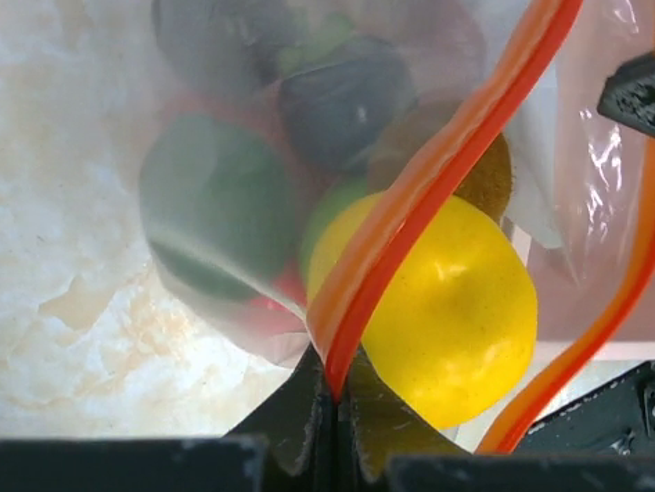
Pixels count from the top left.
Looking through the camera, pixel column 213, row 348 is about 353 mm away.
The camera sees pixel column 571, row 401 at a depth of 484 mm.
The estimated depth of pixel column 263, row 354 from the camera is 361 mm.
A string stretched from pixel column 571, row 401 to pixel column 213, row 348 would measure 335 mm.
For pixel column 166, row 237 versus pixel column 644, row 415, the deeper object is pixel column 644, row 415.
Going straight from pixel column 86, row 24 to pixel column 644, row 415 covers 572 mm.
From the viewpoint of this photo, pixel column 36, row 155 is 298 mm away.
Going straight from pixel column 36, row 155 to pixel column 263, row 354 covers 179 mm.
